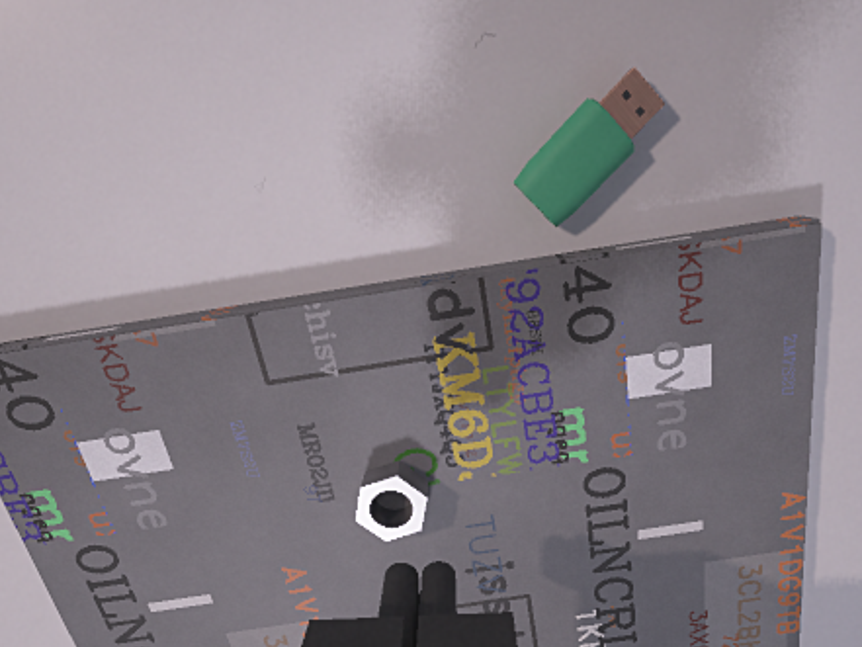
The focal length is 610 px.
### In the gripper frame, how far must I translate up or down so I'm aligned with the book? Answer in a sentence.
The up/down move of the end effector in its own frame that lines it up with the book is 1.9cm up.

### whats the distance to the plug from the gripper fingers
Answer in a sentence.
Distance from the claw tips to the plug is estimated at 11.6cm.

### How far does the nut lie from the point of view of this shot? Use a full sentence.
The distance from the camera to the nut comes out to 18.3cm.

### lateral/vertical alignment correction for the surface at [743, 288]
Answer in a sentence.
The in-plane displacement between the gripper axis and the surface at [743, 288] amounts to 8.8cm right and 6.2cm up.

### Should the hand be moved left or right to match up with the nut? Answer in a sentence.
Compared with the jaws, the nut is off to the left.

